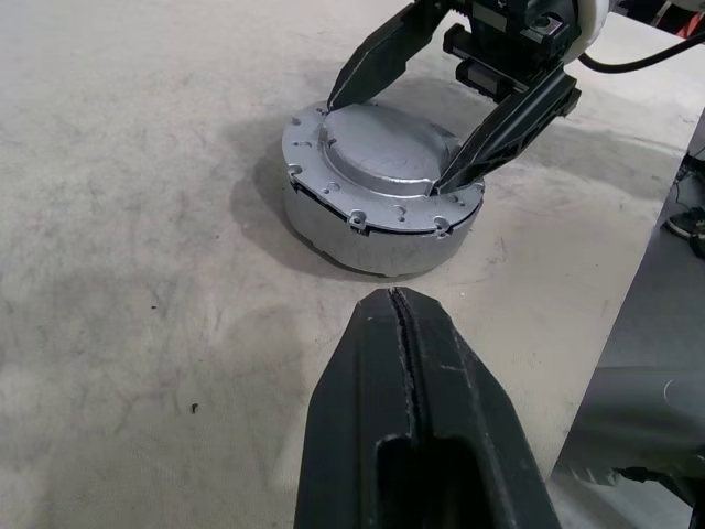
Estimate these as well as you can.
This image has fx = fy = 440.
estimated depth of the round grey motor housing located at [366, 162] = 18.2 cm
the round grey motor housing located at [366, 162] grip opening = 8.3 cm
